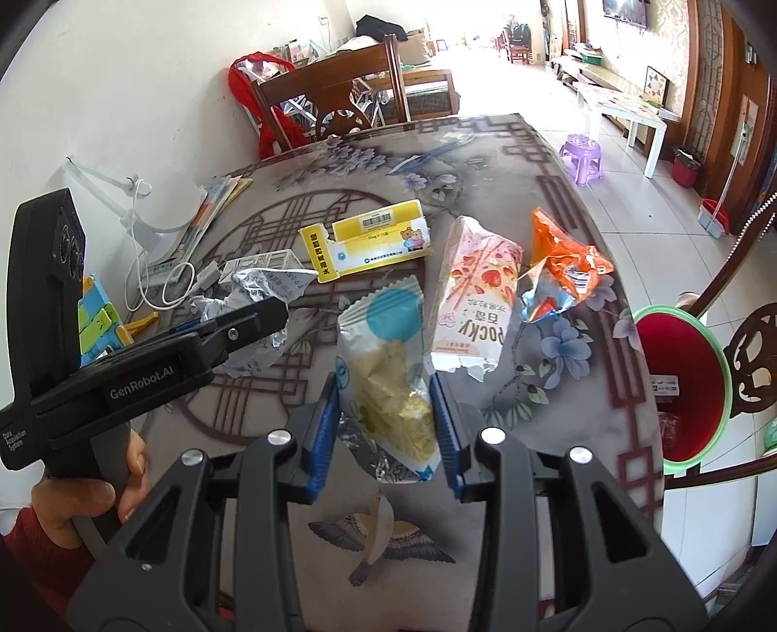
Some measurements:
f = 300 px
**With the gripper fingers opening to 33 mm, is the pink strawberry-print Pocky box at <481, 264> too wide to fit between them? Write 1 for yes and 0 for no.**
1

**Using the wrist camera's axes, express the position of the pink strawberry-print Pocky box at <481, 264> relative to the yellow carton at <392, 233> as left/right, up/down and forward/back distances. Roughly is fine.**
right by 84 mm, down by 43 mm, back by 64 mm

